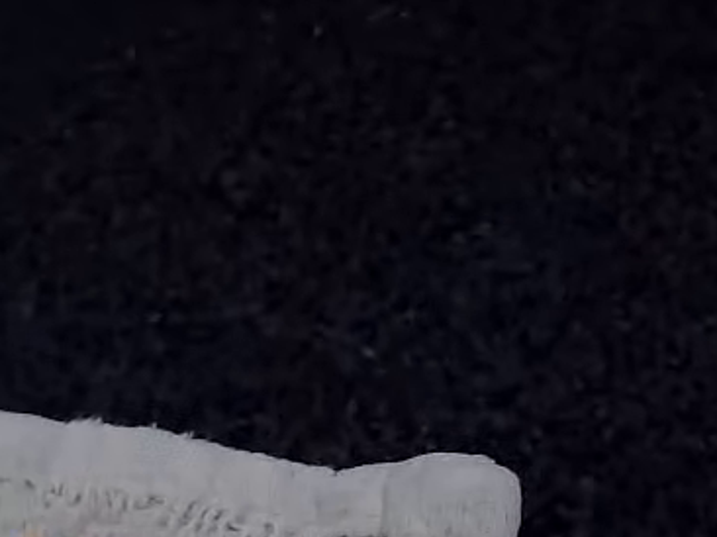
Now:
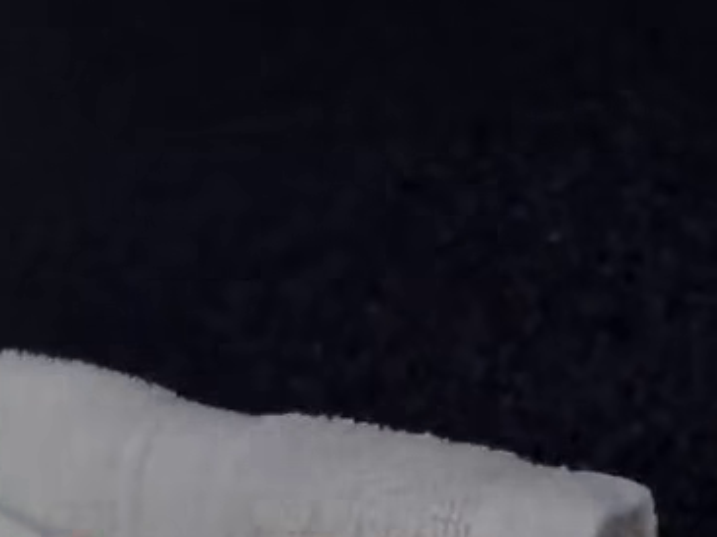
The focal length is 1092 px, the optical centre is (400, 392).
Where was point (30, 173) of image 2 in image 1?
out of view
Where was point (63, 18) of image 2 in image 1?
out of view
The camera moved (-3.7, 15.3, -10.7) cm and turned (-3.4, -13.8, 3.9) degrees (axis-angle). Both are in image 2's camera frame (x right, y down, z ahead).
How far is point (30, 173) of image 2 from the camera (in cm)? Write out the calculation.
Same point in image 1: out of view, so can't triangulate
Depth ≈ 25.9 cm
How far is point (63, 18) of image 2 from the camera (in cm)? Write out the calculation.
Same point in image 1: out of view, so can't triangulate
Depth ≈ 27.6 cm
